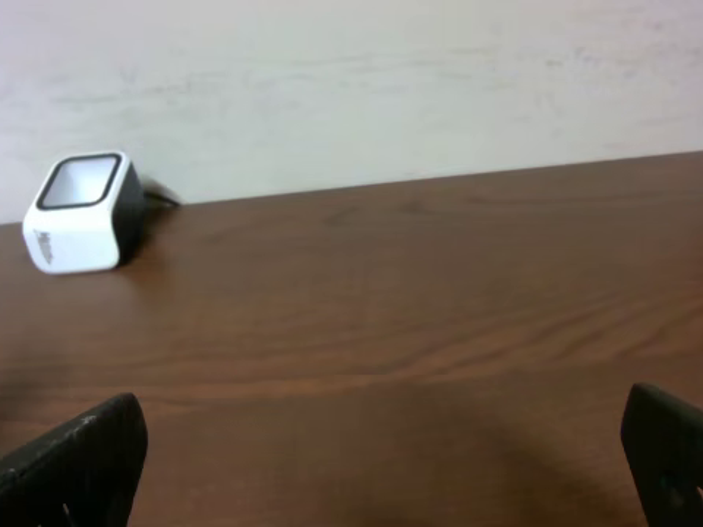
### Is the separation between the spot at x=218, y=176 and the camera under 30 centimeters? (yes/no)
No

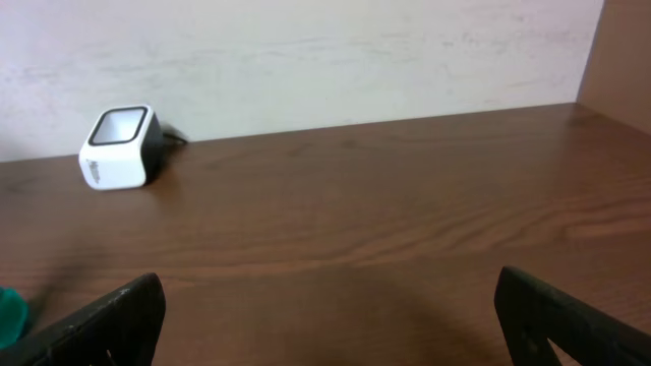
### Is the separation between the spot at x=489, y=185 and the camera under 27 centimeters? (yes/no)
No

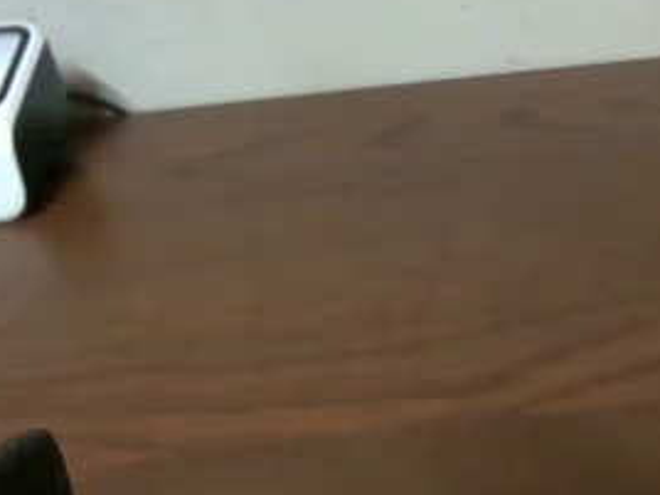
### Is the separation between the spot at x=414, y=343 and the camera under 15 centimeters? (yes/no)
No

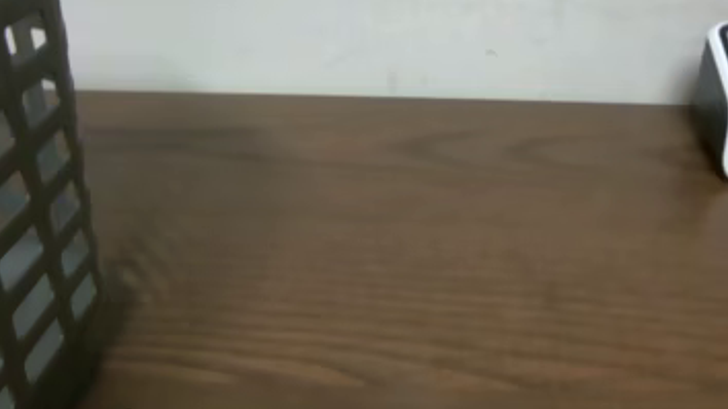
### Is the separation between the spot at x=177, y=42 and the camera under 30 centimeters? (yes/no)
No

